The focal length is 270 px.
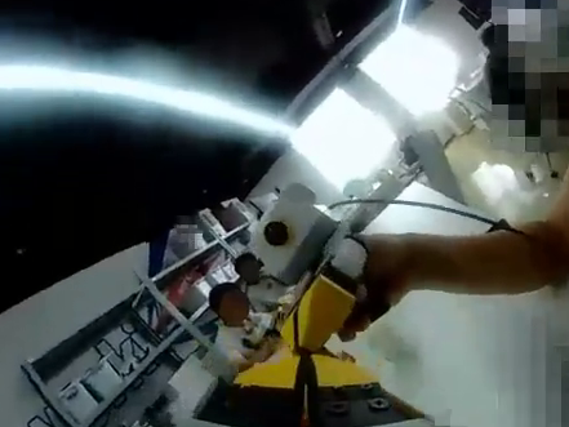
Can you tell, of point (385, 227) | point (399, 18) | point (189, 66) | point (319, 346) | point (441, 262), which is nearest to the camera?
point (319, 346)

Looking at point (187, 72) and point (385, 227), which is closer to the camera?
point (385, 227)

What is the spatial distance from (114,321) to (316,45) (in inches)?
182.49

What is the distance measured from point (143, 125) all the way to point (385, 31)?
4435 mm

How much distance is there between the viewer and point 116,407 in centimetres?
172.1

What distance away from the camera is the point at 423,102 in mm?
4133

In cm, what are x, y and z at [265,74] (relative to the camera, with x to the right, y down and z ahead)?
(-31.4, -195.6, 348.9)

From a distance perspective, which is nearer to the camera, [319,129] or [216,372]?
[216,372]

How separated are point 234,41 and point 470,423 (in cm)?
320.6

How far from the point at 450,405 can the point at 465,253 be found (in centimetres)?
25.8

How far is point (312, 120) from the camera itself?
16.460ft

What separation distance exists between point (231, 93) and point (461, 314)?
3516 millimetres

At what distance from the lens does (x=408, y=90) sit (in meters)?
4.210

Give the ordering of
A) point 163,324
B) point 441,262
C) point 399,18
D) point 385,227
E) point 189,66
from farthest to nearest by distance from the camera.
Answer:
point 399,18
point 163,324
point 189,66
point 385,227
point 441,262

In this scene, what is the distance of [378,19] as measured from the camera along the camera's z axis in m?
3.892

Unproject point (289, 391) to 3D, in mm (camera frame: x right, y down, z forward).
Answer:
(0, 58, 77)

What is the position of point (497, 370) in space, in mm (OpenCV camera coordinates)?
(302, 225, 254)

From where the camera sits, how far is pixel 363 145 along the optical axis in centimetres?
470.9

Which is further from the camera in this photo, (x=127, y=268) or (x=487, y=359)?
(x=127, y=268)

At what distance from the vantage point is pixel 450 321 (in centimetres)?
44.2

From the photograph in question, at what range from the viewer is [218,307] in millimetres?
1432

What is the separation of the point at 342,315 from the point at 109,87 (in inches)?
81.79

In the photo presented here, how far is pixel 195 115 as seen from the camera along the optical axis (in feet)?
9.938
